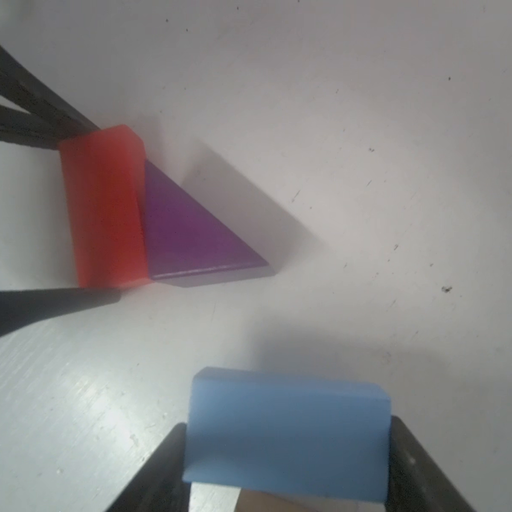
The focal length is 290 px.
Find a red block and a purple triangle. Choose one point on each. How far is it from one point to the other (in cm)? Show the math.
Red block: pixel (100, 157), depth ≈ 11.2 cm
Purple triangle: pixel (194, 251), depth ≈ 10.3 cm
Offset in the image plane ≈ 5.2 cm
Depth offset = 11.2 - 10.3 = 0.9 cm
Total distance = √(offset in the image plane² + depth offset²) = √(5.2² + 0.9²) = 5.3 cm
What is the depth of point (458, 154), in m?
0.12
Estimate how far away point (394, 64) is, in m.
0.13
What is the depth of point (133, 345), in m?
0.12
